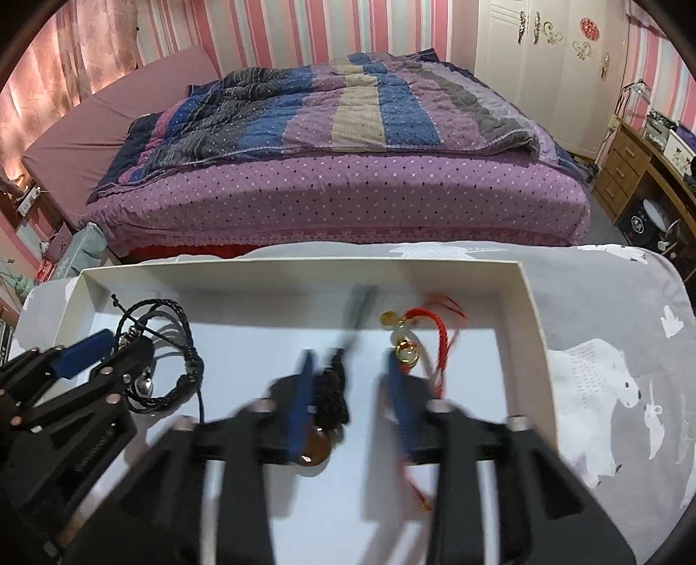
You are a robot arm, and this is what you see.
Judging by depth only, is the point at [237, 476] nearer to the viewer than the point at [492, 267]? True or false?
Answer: true
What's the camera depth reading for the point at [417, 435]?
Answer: approx. 64 mm
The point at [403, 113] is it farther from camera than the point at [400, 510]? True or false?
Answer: true
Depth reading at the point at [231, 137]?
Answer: approx. 785 mm
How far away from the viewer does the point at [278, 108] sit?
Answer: approx. 920 mm
